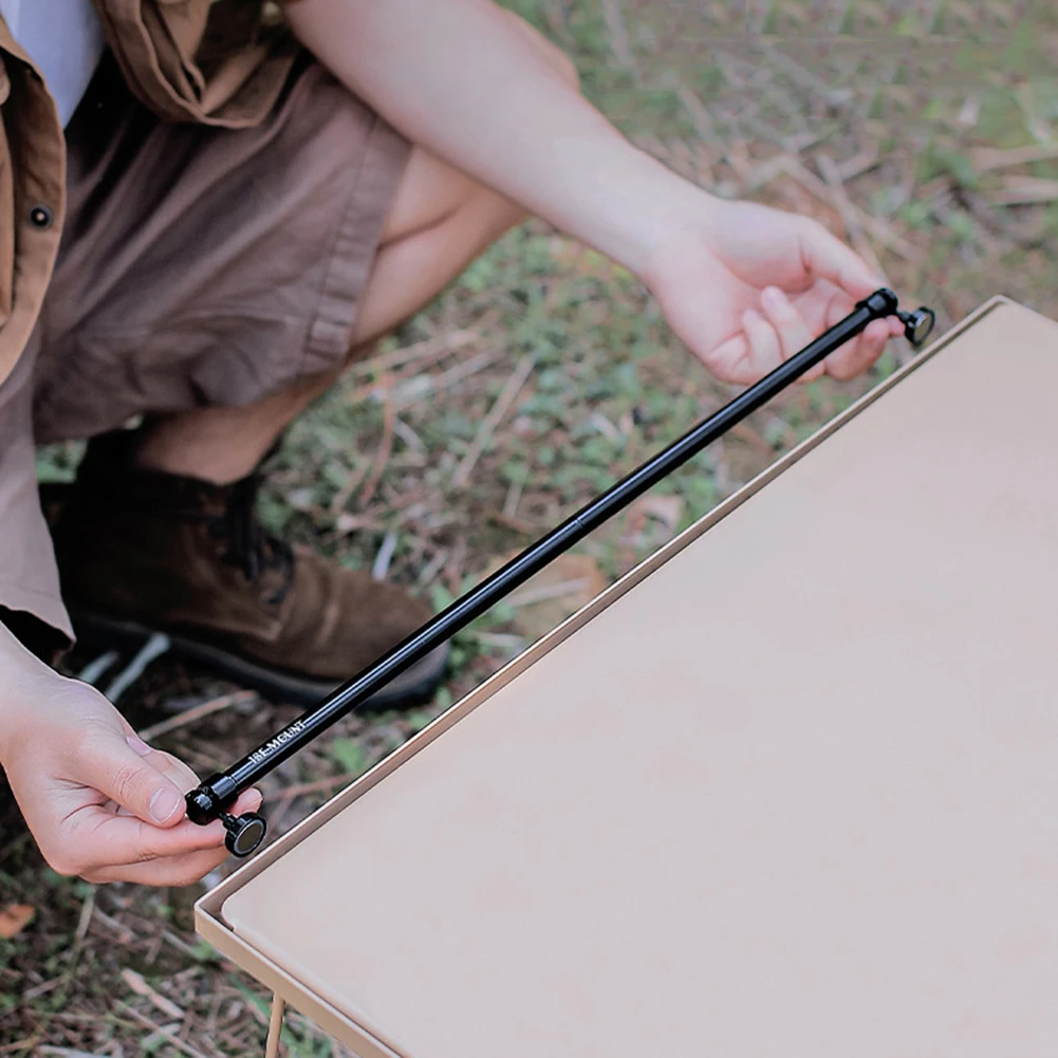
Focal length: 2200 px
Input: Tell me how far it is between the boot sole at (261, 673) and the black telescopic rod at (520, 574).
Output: Roughly 1.5 feet.
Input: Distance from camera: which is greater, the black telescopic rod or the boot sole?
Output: Looks like the boot sole.
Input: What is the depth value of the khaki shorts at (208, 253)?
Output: Its depth is about 4.3 feet.
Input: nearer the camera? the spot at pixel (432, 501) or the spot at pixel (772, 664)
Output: The spot at pixel (772, 664), I think.
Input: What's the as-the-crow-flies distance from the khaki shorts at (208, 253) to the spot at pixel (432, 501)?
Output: Approximately 1.3 feet.
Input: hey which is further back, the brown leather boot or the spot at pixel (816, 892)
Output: It would be the brown leather boot.
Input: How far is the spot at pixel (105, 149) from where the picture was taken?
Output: Around 4.2 feet.
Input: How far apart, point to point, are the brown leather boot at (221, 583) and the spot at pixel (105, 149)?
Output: I get 1.0 feet.
